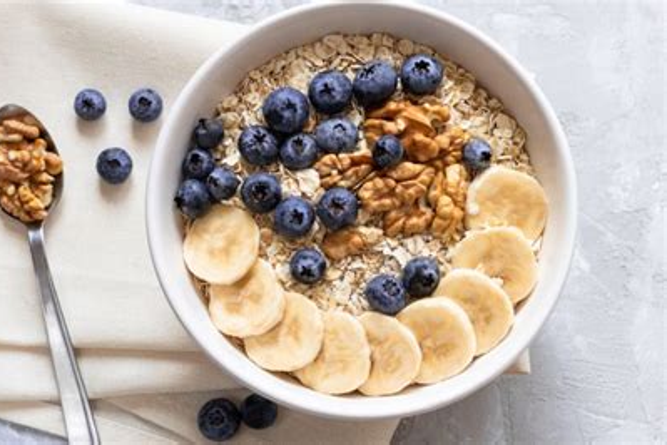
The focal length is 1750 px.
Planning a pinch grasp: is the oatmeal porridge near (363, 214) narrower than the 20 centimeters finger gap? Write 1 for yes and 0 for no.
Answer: 1
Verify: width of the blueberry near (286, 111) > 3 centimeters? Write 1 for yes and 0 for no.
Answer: 0
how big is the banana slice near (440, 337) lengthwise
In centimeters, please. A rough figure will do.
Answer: 3 centimeters.
